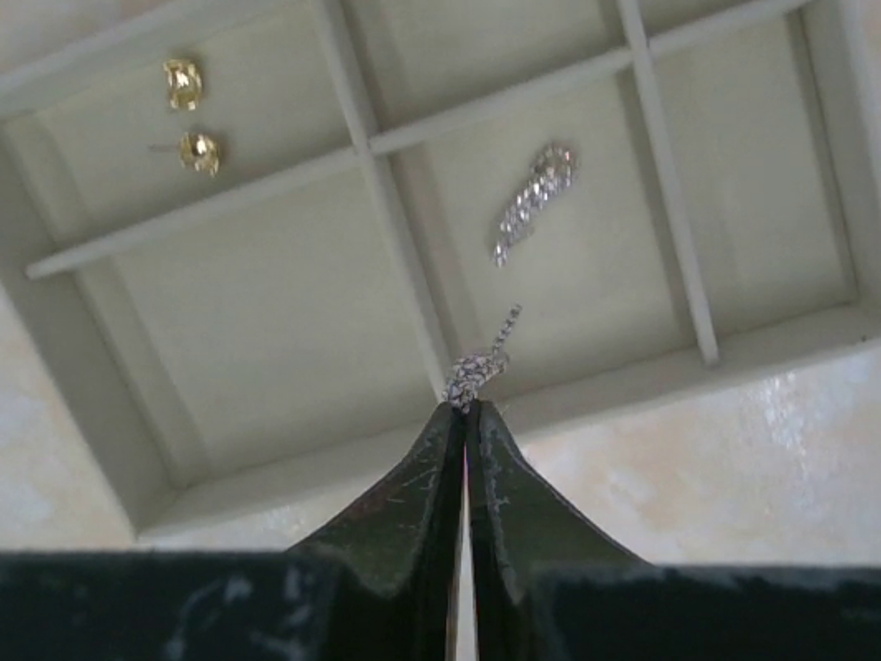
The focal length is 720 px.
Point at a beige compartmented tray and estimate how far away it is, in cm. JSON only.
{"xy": [255, 303], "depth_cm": 21.4}
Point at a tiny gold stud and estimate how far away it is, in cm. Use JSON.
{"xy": [180, 71], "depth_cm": 19.3}
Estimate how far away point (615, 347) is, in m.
0.207
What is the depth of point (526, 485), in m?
0.098
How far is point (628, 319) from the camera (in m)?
0.204
